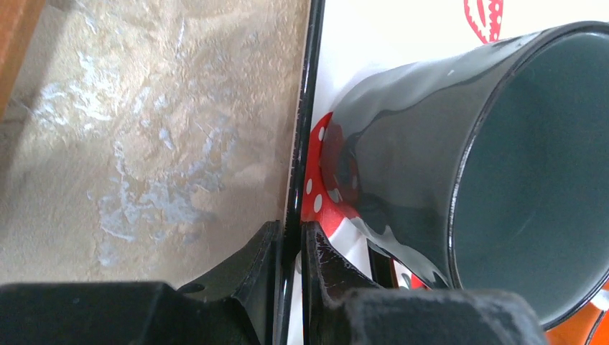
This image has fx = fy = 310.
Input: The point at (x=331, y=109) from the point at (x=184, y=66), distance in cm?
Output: 6.5 cm.
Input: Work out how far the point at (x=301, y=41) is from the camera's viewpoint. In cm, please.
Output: 13.7 cm.
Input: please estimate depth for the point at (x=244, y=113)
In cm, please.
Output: 13.4 cm.
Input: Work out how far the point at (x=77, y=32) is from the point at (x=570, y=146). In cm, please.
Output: 18.2 cm.
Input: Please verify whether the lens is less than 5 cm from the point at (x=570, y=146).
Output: No.
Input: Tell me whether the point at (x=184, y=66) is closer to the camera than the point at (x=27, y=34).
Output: No.
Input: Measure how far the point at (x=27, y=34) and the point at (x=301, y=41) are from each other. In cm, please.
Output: 9.4 cm.
